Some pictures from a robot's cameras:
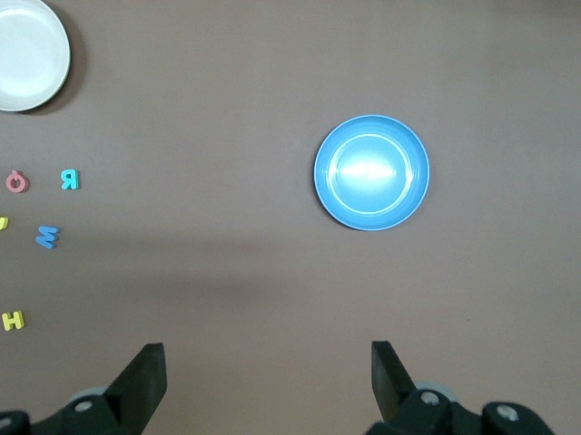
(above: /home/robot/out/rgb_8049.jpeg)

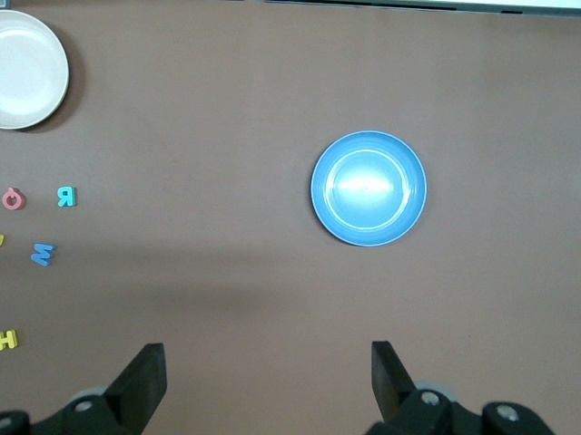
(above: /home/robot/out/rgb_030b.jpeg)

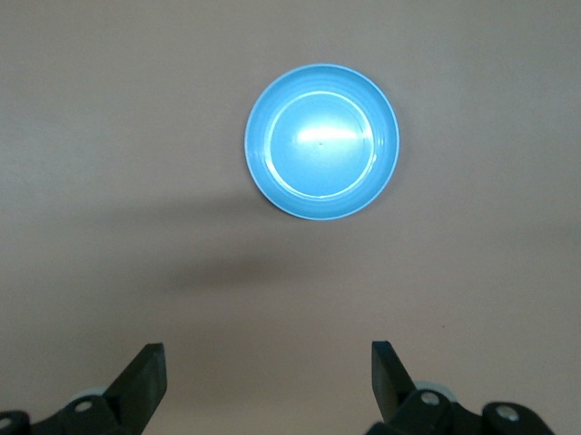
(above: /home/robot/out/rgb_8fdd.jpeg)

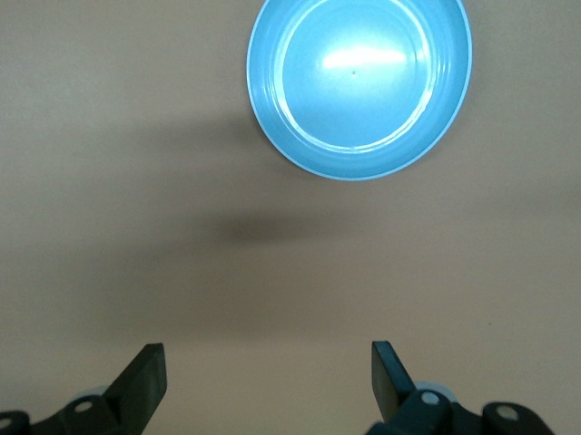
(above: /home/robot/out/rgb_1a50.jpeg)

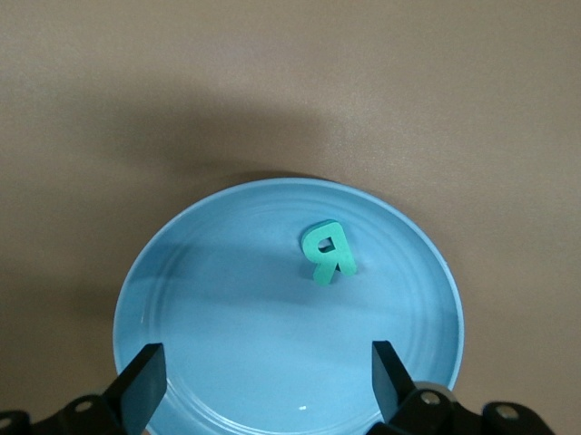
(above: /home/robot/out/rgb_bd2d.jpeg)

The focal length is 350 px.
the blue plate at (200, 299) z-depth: 0.210 m.
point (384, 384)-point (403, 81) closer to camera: Point (384, 384).
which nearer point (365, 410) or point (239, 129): Point (239, 129).
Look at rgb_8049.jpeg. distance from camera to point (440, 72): 0.609 m.
